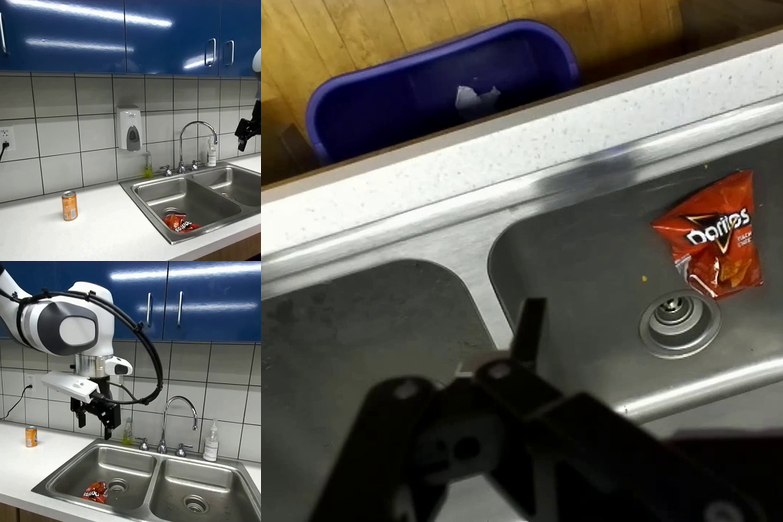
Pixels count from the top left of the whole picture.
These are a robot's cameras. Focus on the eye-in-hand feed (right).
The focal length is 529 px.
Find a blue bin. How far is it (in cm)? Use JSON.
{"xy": [413, 101], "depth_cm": 99.3}
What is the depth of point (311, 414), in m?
0.697
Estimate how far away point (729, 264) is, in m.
0.601
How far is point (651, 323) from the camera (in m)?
0.723
